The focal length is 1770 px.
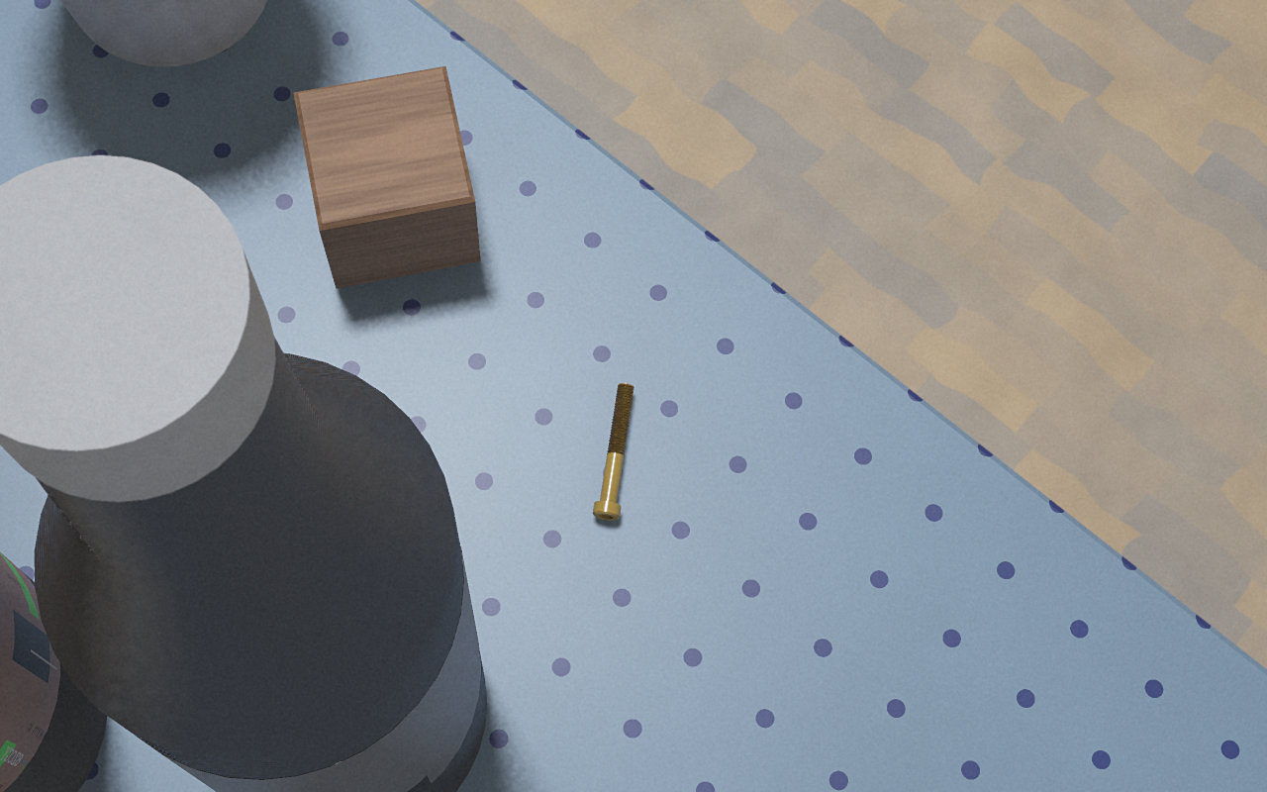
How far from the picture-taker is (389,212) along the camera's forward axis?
38.6cm

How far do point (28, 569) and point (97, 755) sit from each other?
4.5cm

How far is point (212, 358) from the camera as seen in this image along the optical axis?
0.543 feet

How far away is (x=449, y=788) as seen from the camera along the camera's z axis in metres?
0.367

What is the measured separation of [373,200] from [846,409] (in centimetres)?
11.9

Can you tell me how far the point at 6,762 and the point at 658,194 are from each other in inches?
7.76

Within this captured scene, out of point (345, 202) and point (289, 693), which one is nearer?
point (289, 693)

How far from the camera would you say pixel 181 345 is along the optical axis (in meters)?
0.166

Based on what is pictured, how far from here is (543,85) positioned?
1.340 m

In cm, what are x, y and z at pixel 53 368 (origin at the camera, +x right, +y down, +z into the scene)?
(-5.4, -0.3, 16.4)

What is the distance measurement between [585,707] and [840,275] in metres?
0.940

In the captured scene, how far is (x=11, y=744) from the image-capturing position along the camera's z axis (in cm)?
32.5

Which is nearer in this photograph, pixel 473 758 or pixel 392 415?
pixel 392 415

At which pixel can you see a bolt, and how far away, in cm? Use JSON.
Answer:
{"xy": [615, 455], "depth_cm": 40.1}

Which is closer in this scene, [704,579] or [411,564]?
[411,564]

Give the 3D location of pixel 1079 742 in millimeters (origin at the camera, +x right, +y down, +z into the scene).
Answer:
(98, 76, 389)

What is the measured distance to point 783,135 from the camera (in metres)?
1.335

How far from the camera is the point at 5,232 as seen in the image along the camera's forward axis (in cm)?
16.9
